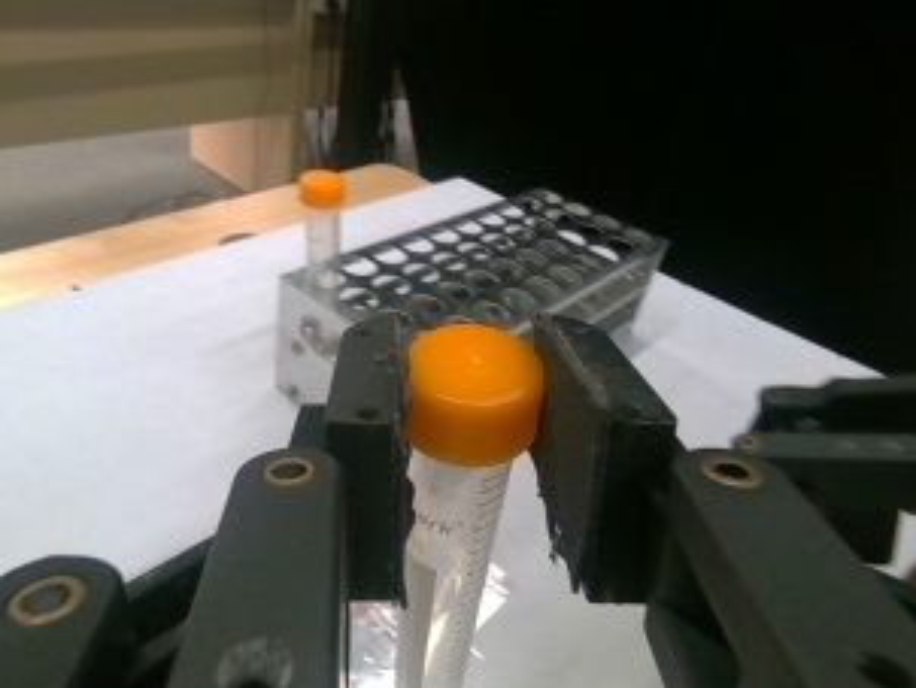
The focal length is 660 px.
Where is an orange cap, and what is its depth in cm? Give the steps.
Position in the image: (474, 365)
Opposite edges: (474, 325), (474, 465)
Size in pixels = 465 - 325 = 140 px
Real size ≈ 2.2 cm
Depth = focal length × real size / size in pixels = 660 × 2.2 / 140 = 10.4 cm
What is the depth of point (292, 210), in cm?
61.1
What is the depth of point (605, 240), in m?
0.418
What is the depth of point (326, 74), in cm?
178.0
